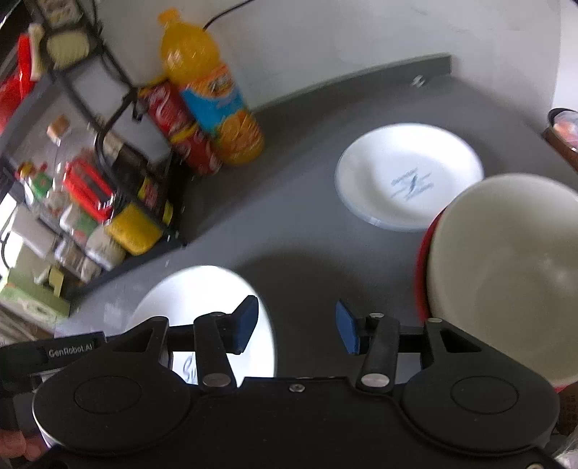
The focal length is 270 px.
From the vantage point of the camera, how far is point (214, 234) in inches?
14.36

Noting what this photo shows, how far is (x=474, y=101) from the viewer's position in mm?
361

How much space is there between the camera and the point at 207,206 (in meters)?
0.405

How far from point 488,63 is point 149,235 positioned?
802 millimetres

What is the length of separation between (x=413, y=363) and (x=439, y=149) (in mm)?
261

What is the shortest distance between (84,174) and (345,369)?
37.9 centimetres

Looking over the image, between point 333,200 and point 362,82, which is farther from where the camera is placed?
point 362,82

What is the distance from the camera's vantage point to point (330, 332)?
0.795 feet

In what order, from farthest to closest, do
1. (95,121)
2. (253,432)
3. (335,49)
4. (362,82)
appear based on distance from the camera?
(362,82)
(335,49)
(95,121)
(253,432)

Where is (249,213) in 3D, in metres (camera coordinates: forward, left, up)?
(0.364, 0.066, 0.034)

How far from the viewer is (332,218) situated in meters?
0.315

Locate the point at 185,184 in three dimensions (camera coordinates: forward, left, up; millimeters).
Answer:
(466, 210, 101)

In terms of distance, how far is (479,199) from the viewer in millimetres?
158

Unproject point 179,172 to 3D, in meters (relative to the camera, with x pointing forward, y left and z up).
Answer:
(0.449, 0.217, 0.121)

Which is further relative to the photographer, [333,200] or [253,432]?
[333,200]

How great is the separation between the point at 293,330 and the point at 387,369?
205 mm

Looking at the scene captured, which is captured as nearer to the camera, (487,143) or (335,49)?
(487,143)

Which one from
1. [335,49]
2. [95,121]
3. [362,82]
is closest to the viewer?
[95,121]

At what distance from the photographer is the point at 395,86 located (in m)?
0.443

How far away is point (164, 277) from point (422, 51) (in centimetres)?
62.2

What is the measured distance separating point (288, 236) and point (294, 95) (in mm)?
280

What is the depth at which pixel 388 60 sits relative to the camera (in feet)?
1.356

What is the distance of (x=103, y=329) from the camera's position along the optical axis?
0.334 meters
